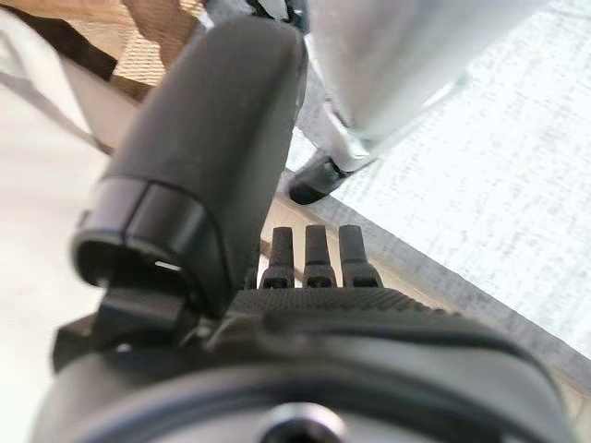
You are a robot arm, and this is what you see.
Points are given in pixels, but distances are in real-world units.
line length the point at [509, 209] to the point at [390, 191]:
24.0 centimeters.
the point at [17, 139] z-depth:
37.0 centimeters.
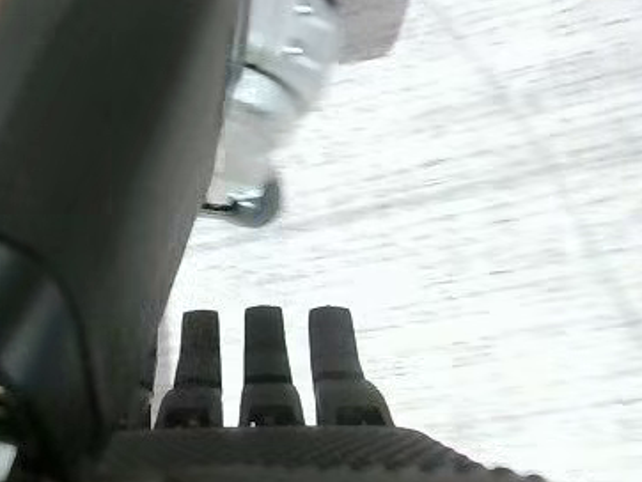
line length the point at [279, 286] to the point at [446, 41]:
32.8 centimeters.
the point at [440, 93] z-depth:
67.7 centimeters.
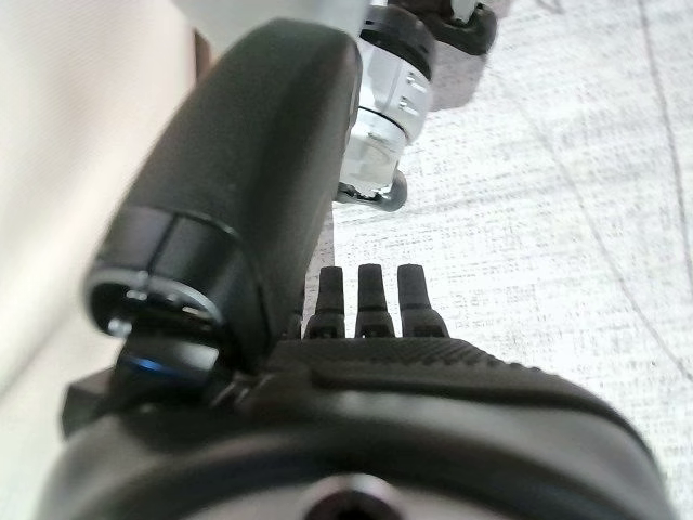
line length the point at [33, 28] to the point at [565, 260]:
78.6 centimeters.
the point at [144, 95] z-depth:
35.9 centimeters.
